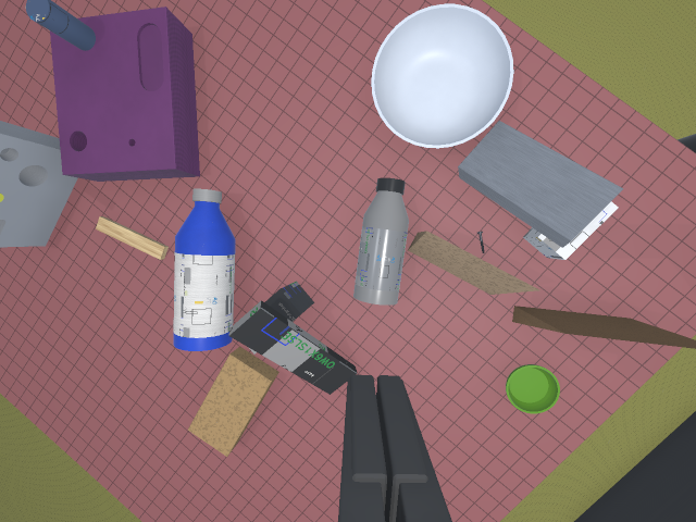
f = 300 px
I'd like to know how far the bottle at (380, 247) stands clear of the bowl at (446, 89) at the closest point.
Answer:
1.4 inches
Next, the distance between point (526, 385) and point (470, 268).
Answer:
6.6 inches
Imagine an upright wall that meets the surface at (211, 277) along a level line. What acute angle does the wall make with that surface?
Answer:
46°
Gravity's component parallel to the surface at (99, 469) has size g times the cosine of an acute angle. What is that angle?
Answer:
90°
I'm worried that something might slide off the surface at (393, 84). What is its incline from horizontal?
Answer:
36°
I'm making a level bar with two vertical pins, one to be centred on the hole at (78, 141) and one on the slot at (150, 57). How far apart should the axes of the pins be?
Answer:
5.1 inches
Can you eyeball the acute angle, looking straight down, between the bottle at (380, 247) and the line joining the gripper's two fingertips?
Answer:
84°
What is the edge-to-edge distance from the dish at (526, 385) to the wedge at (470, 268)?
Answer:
3.3 inches
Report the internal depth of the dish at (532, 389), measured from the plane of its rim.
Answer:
0.4 inches
